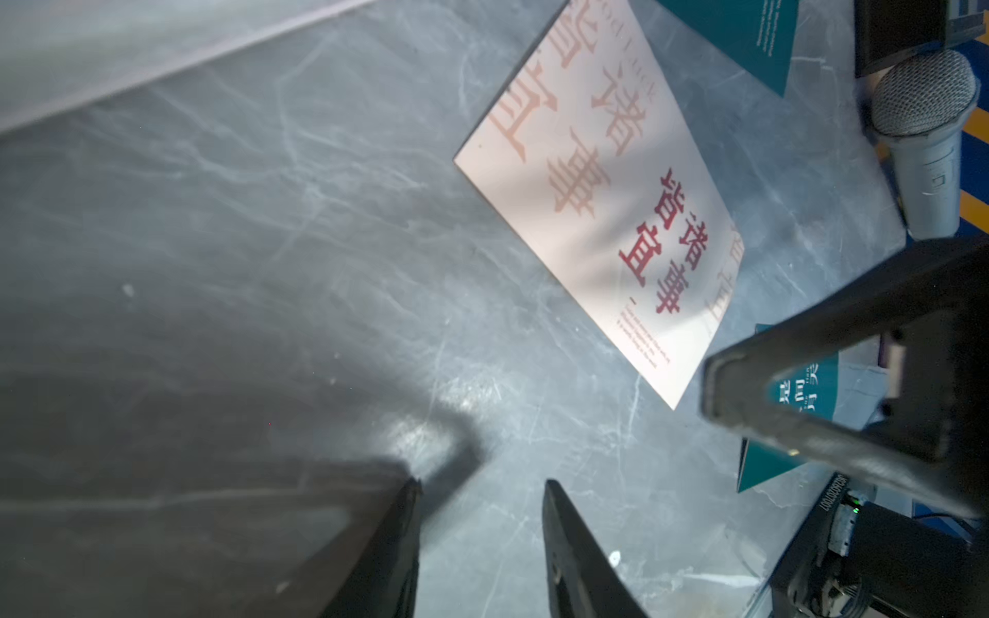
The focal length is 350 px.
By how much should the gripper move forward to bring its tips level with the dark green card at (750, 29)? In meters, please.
0.142 m
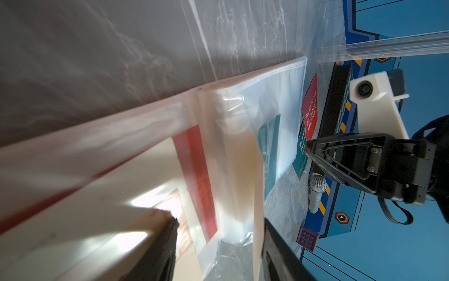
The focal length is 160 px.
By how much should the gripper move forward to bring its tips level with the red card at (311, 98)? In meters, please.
0.272 m
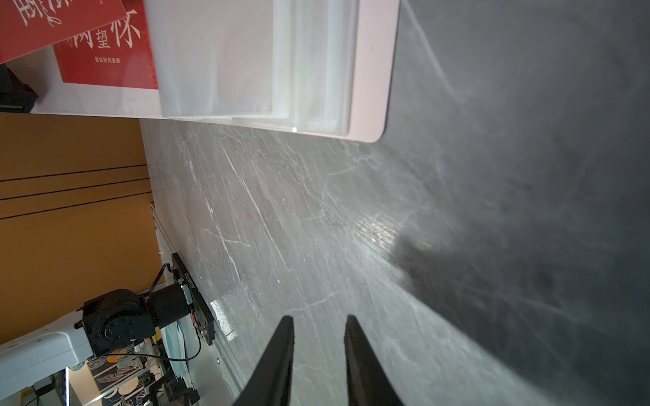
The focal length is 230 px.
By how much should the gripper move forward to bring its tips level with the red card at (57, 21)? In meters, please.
0.178 m
